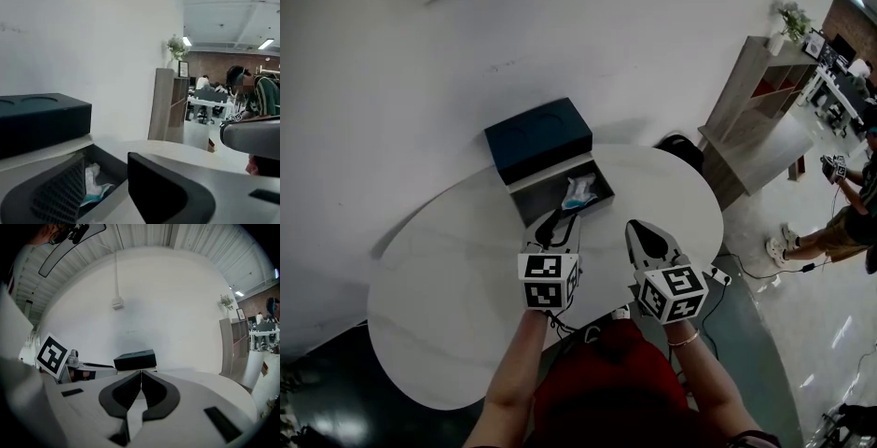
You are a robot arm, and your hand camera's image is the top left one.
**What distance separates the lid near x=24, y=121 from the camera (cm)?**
17.8 cm

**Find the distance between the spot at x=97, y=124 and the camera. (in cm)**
57.1 cm

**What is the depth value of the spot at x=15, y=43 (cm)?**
22.5 cm

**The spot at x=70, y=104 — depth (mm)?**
264 mm

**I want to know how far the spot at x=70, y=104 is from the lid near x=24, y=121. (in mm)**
100 mm

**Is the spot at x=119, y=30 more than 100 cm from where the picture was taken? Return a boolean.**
false

